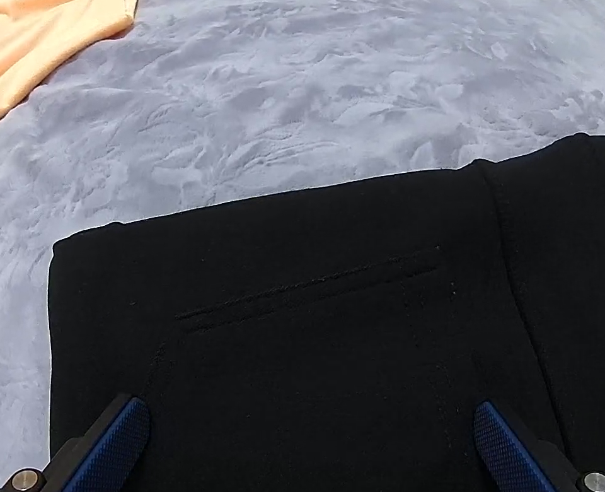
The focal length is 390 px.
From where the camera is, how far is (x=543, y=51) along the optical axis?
0.286 metres

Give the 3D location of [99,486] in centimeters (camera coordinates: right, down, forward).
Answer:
(-4.9, 5.6, 7.1)

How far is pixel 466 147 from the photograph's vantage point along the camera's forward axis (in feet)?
0.719

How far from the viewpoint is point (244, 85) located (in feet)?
0.898

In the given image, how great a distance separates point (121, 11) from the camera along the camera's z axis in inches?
14.28

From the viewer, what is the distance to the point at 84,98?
0.291 metres

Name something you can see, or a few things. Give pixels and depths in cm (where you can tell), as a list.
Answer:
- lavender bed cover (338, 64): 28.1 cm
- black pants (338, 334)

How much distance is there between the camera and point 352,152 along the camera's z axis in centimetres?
22.2

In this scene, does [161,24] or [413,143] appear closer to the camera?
[413,143]

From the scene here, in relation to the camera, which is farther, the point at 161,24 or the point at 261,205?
the point at 161,24

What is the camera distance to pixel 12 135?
28.7cm

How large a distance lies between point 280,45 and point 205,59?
2.61 inches

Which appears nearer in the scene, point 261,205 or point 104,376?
point 104,376

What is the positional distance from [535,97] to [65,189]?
1.174 feet

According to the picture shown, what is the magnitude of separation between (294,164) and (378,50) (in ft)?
0.508

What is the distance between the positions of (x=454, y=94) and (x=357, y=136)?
0.091 metres

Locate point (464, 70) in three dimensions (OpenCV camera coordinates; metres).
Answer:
(0.128, -0.144, 0.272)

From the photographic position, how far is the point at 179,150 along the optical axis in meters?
0.239
